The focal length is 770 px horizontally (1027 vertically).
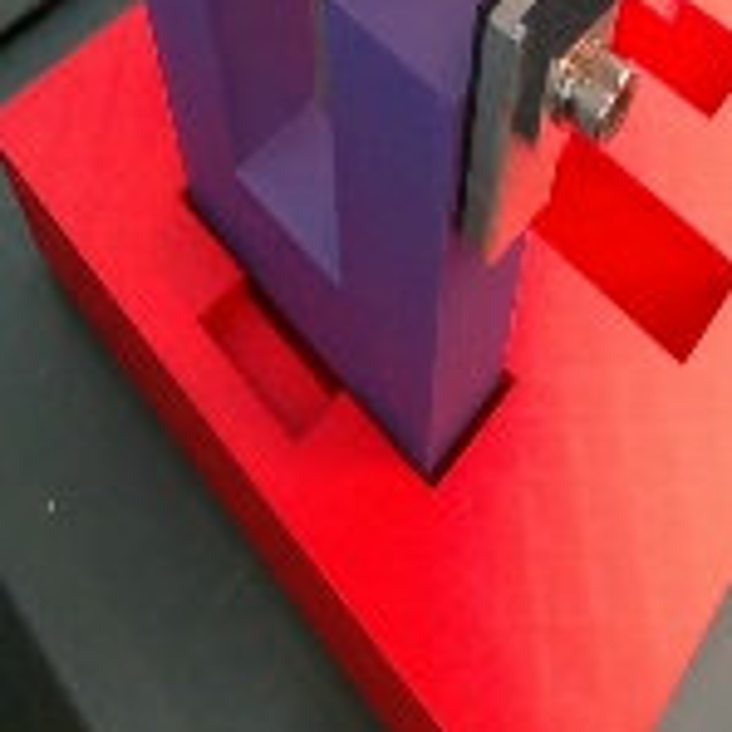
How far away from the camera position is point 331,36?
0.137m

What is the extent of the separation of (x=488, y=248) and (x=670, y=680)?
0.092 meters

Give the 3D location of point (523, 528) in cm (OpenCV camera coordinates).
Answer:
(3.8, 2.9, 18.9)

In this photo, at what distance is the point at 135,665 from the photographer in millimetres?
229

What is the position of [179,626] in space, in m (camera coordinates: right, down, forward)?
(-0.055, 0.058, 0.234)

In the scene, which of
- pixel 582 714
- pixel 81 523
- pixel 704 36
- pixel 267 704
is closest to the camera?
pixel 582 714

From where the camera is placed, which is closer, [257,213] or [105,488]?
[257,213]

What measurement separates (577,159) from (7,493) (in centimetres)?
20.2

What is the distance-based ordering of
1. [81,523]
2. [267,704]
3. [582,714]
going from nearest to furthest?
[582,714], [267,704], [81,523]

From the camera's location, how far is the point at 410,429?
19.4 cm

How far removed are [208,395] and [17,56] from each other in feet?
0.662

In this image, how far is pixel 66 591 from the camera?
238 millimetres

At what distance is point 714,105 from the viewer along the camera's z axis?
282 millimetres

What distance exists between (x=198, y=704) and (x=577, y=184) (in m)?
0.170

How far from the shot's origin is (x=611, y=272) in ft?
0.865

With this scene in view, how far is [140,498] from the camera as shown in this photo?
0.250 metres

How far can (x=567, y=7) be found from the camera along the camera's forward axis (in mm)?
108

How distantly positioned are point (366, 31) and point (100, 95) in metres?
0.151

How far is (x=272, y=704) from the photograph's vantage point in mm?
225

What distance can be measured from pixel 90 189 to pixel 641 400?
0.544 feet

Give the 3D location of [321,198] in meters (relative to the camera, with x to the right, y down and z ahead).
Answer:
(-0.011, -0.033, 0.199)
